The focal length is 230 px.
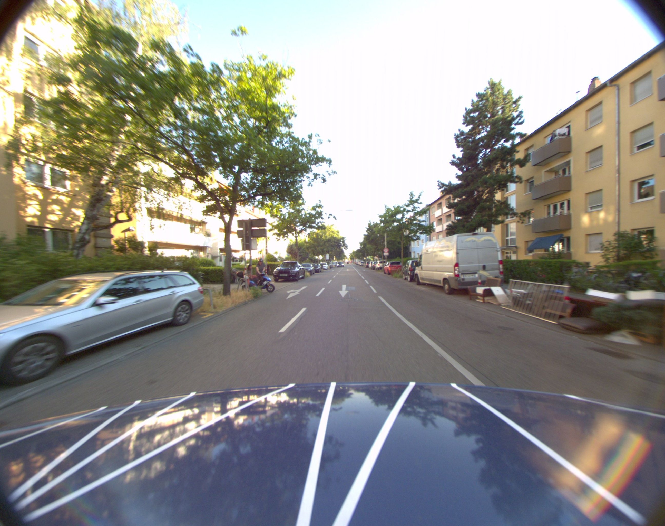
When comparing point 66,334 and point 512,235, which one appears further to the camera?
point 512,235

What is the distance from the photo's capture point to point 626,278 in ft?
25.5

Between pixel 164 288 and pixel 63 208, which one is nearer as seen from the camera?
pixel 164 288

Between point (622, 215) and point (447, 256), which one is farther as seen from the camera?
point (622, 215)

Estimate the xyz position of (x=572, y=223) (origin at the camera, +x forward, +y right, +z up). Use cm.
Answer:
(1674, 1712, 305)

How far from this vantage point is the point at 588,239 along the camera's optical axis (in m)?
15.9

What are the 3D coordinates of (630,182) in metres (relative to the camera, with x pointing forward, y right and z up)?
(13.29, 16.87, 4.71)

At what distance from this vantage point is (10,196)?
819 centimetres

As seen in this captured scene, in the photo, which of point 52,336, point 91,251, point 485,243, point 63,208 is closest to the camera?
point 52,336

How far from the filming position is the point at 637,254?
13011 mm

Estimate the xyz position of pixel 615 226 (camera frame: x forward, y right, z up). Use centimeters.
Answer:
(1395, 1686, 232)

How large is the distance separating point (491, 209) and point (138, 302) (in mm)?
21601

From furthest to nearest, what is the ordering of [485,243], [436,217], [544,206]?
[436,217], [544,206], [485,243]

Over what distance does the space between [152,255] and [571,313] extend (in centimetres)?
1750

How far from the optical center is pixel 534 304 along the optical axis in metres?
6.56

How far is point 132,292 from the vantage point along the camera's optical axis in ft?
16.5

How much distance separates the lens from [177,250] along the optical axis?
22.8m

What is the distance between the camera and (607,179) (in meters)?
14.4

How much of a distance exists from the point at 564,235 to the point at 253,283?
72.3ft

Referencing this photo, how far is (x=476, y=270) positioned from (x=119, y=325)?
37.5ft

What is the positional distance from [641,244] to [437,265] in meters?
11.6

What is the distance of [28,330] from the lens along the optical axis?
341 centimetres

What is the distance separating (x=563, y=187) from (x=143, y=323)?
24.7 metres
